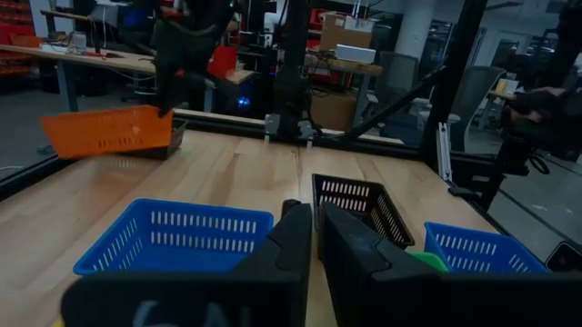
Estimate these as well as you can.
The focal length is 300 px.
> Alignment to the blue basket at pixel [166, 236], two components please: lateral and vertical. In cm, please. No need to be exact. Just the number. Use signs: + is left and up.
+16, -14
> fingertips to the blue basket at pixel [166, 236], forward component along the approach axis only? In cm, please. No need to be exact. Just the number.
20
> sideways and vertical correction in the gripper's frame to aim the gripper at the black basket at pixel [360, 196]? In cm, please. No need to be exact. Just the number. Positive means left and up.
-10, -15
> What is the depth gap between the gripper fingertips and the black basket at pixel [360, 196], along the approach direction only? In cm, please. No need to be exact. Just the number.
33
